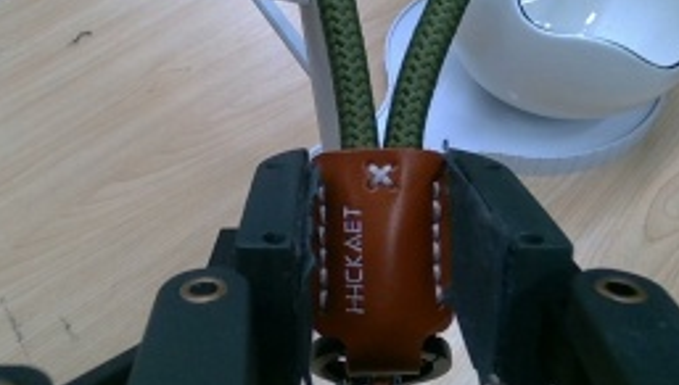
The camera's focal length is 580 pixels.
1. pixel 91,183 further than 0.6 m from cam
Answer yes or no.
No
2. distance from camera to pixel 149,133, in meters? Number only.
0.349
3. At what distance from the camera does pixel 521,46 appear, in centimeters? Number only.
26.6
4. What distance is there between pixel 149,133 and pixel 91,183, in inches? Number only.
1.8
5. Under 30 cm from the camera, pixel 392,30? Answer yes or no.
No
